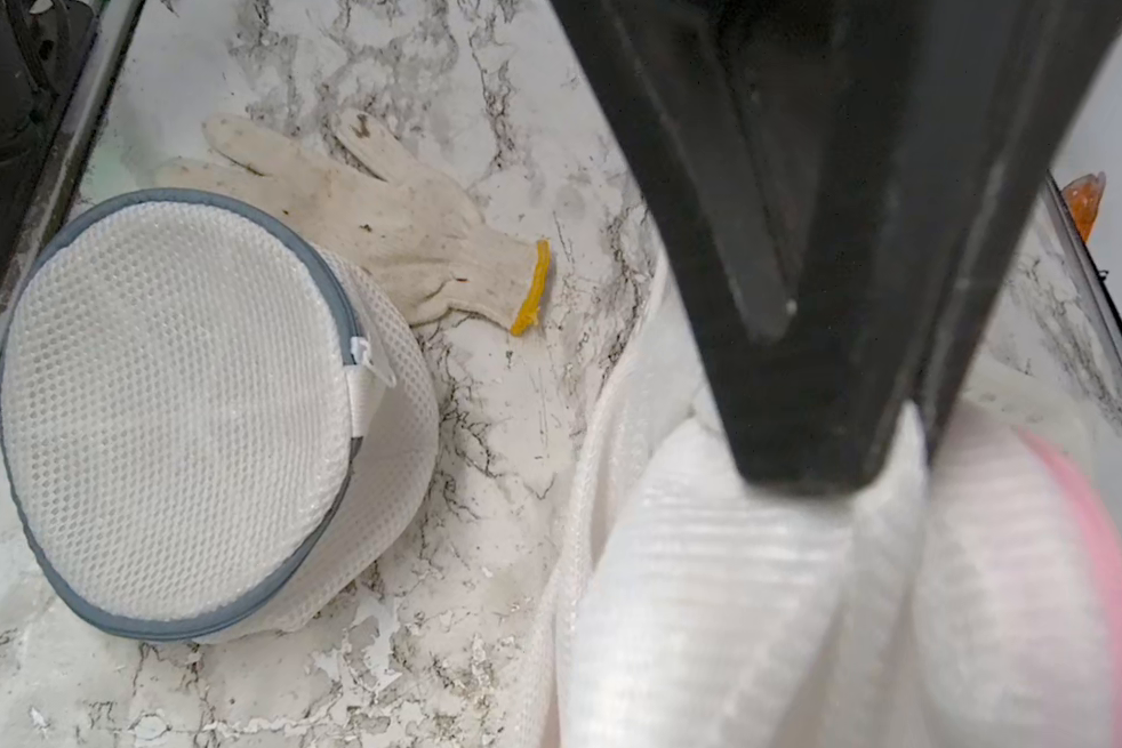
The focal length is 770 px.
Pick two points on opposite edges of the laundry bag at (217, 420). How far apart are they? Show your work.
Physical size ≈ 15.5 cm
Edge pixels: (217, 194), (217, 638)
Apparent size = 638 − 194 = 444 px
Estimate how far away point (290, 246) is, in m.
0.28
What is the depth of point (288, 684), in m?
0.33
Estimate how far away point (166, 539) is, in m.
0.30
